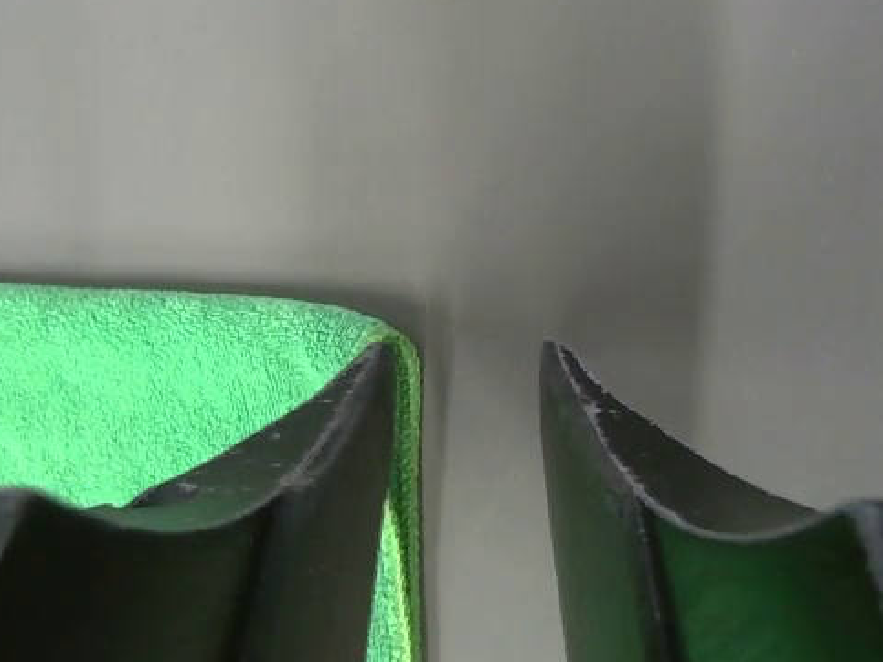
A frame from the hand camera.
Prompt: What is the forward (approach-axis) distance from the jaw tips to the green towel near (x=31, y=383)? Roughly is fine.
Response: 3 cm

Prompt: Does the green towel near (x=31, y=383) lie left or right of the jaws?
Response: left

